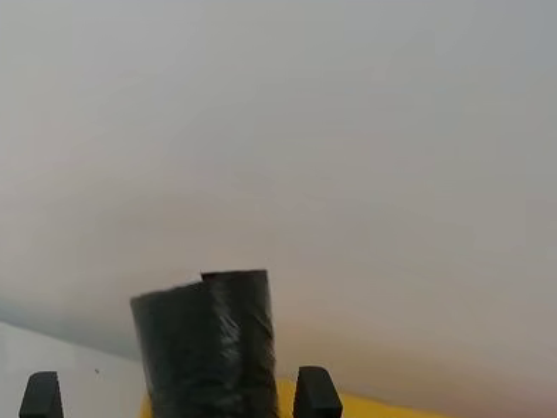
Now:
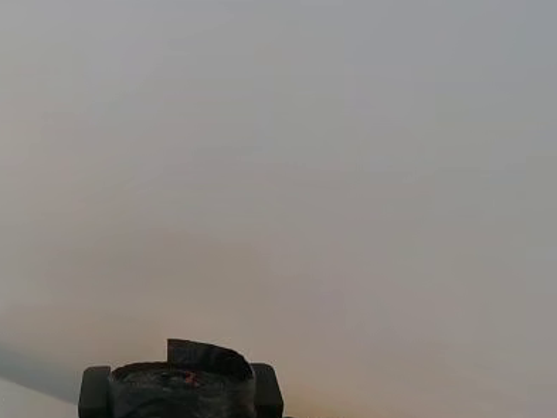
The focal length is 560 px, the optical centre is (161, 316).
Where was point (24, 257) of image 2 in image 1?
[110, 235]
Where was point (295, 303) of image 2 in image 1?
[334, 241]
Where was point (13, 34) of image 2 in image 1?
[87, 53]
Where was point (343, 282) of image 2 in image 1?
[369, 214]
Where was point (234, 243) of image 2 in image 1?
[273, 193]
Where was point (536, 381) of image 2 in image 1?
out of view
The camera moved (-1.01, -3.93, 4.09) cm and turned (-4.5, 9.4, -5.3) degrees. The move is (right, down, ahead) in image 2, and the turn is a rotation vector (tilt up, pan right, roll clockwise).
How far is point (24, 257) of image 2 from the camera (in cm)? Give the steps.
In image 1: (110, 235)
Lens distortion: small
Without the rotation = (110, 235) rotated by (4.5, -9.4, 5.3) degrees = (24, 178)
Parallax in y = 178 - 257 = -79 px
Pixels from centre = 178 - 316 = -138 px
Depth = (focal length * move down - pixels from centre * move ahead) / parallax = (560 * (-3.93) - (-138) * 4.09) / (-79) = (-2200.8 - (-564.42)) / (-79) = -1636.38 / (-79) = 20.7 cm
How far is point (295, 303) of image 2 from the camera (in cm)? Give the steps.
In image 1: (334, 241)
Lens distortion: small
Without the rotation = (334, 241) rotated by (4.5, -9.4, 5.3) degrees = (247, 211)
Parallax in y = 211 - 303 = -92 px
Pixels from centre = 211 - 316 = -105 px
Depth = (focal length * move down - pixels from centre * move ahead) / parallax = (560 * (-3.93) - (-105) * 4.09) / (-92) = (-2200.8 - (-429.45)) / (-92) = -1771.35 / (-92) = 19.3 cm
